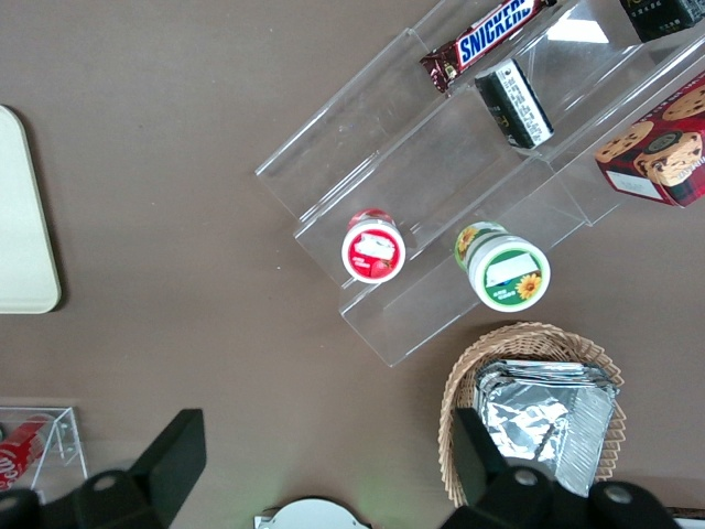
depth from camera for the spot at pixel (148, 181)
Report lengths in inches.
Looks like 20.5in.

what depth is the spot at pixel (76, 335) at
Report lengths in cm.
The spot at pixel (76, 335) sits about 58.5cm away.

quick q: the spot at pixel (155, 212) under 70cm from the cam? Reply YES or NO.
YES

